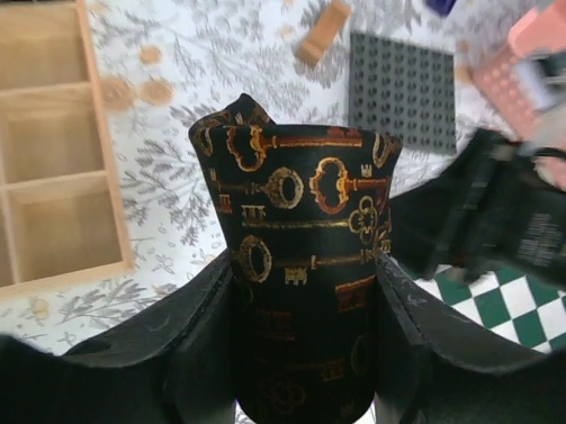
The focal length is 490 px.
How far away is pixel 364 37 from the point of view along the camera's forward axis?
0.530m

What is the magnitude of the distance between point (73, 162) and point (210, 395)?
1.298ft

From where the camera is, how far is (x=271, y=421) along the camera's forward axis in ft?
0.377

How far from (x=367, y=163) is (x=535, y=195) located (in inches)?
8.24

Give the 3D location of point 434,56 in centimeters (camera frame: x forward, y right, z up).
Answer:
(54.8, 17.8, 18.1)

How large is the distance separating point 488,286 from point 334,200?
46.9 centimetres

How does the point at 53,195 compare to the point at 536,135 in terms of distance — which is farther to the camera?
the point at 53,195

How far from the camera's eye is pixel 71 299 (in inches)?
16.42

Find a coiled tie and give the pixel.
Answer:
(301, 200)

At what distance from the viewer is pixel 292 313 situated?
0.108 metres

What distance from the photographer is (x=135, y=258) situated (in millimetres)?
436

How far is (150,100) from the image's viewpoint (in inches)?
18.33

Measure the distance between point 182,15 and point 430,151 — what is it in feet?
0.977

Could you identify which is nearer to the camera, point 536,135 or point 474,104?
point 536,135

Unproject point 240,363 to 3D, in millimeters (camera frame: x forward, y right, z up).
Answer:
(115, -10, -35)

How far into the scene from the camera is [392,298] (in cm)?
9.8

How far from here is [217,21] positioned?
0.499m

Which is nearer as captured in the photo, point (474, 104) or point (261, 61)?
point (261, 61)
